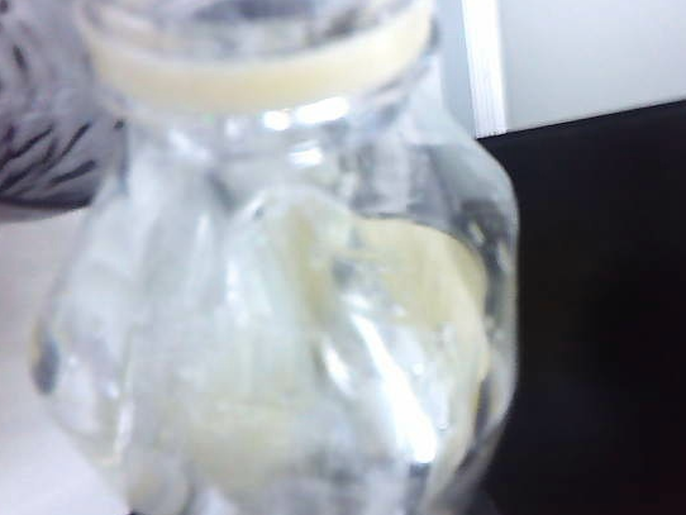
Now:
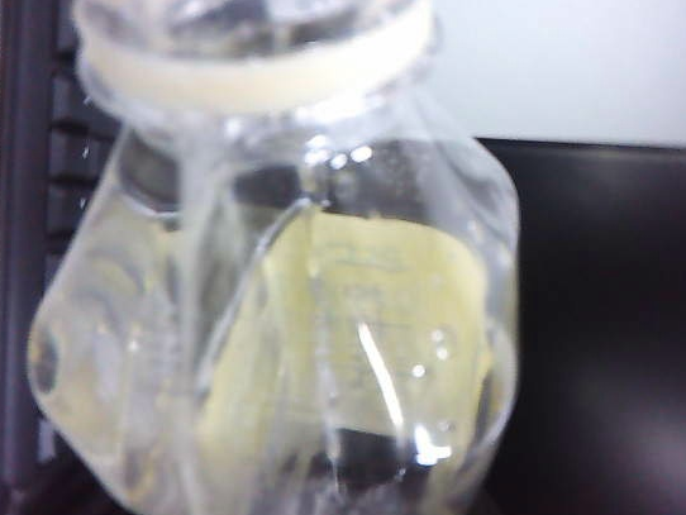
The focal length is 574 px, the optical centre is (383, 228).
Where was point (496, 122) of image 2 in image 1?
[644, 87]
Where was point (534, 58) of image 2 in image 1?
[673, 12]
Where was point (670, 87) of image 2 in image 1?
out of view
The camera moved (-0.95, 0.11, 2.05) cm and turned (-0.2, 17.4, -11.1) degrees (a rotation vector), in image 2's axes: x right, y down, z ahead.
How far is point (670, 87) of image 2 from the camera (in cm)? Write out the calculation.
Same point in image 1: out of view, so can't triangulate
Estimated depth ~ 31.0 cm
